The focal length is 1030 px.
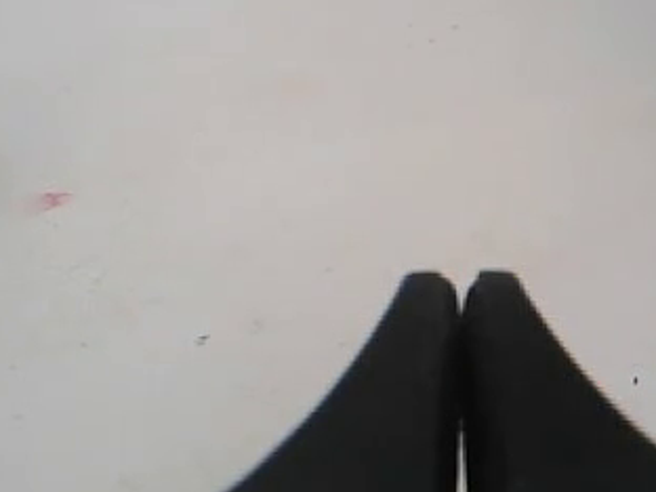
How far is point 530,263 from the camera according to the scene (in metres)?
0.369

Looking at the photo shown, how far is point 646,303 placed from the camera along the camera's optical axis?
0.343 m

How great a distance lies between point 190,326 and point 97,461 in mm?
57

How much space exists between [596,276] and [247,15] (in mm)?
272

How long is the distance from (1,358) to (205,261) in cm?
7.9

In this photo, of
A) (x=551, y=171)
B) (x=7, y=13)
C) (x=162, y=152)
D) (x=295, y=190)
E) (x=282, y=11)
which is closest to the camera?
(x=551, y=171)

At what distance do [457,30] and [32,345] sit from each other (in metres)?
0.236

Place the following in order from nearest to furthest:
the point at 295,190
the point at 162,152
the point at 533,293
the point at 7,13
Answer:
the point at 533,293, the point at 295,190, the point at 162,152, the point at 7,13

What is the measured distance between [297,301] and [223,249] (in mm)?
47

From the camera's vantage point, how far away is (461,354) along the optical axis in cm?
10.0

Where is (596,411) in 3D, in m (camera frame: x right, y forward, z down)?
(0.022, 0.085, 0.013)

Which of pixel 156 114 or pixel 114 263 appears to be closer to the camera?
pixel 114 263

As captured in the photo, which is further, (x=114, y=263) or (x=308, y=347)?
(x=114, y=263)

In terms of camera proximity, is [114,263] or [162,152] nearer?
[114,263]

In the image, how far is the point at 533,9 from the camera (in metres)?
0.489

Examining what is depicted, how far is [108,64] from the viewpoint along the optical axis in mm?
547

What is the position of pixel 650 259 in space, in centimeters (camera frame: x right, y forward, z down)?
(11.2, 35.6, 0.5)

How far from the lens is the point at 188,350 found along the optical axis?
1.256 ft

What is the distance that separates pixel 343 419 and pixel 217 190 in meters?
0.365

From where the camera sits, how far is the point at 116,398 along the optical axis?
37.5cm

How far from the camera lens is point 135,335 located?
0.396 meters

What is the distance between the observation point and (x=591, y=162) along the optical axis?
0.400 meters

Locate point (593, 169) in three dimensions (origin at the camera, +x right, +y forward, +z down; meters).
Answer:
(0.104, 0.396, -0.029)
